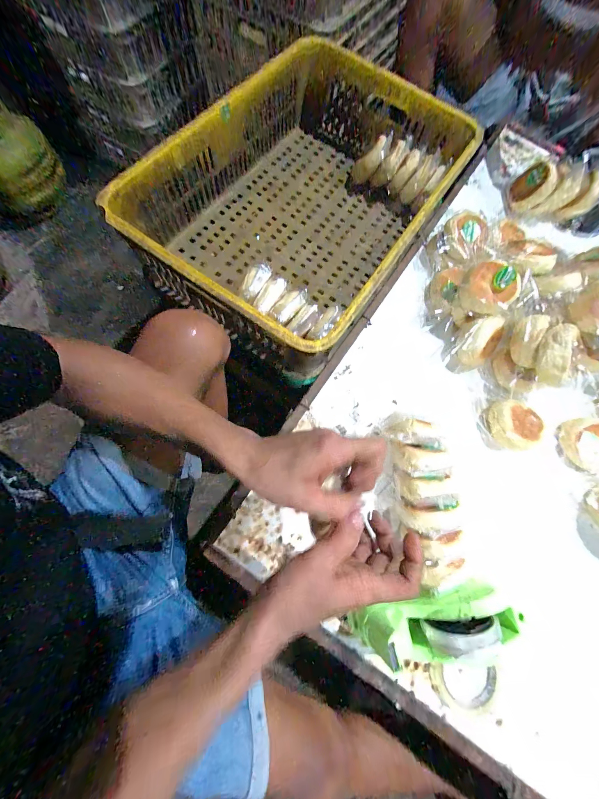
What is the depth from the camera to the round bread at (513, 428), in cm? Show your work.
Edge pixels: (483, 423), (544, 423)
Physical size parallel to the image plane: about 10.6 cm
Apparent size = 544 - 483 = 61 px
Focal length: about 280 px
Distance from the camera = focal length * physical size / apparent size = 280 * 10.6 / 61 = 48.7 cm
